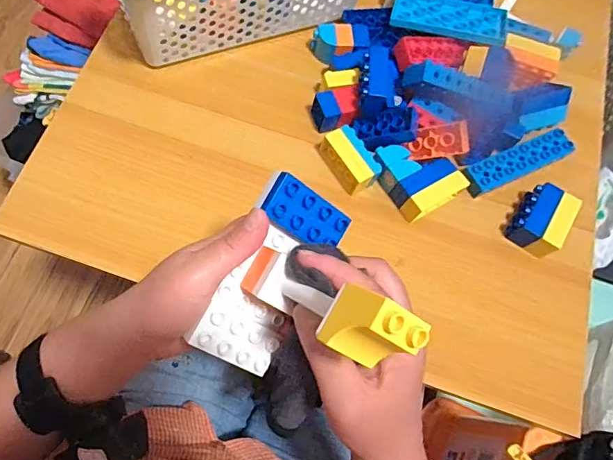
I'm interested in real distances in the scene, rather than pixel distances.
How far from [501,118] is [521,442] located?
327 mm

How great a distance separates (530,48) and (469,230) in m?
0.246

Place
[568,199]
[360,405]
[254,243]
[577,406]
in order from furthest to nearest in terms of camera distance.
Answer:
1. [568,199]
2. [577,406]
3. [254,243]
4. [360,405]

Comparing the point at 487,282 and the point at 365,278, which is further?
the point at 487,282

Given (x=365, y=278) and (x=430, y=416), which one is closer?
(x=365, y=278)

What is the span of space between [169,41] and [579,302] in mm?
505

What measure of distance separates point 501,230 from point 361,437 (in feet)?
1.096

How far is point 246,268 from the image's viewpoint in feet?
0.982

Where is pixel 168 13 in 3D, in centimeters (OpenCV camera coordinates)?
(-14.2, -21.9, 44.5)

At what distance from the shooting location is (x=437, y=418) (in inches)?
24.20

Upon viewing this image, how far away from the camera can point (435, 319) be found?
471mm

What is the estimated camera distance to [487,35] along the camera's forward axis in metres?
0.556

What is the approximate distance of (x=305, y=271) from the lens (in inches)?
10.32

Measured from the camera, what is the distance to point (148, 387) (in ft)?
1.375

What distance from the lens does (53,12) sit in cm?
73.9

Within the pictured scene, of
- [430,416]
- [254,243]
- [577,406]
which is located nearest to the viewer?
[254,243]

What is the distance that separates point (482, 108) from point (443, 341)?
25.1 cm

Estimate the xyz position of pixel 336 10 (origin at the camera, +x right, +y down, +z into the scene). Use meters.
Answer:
(0.032, -0.265, 0.561)

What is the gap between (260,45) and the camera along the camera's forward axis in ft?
1.808

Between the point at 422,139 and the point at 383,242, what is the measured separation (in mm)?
117

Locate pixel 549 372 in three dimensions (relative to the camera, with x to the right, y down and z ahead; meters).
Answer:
(0.228, 0.138, 0.465)

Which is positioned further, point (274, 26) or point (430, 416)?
point (430, 416)

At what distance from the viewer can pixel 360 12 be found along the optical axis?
1.867 feet
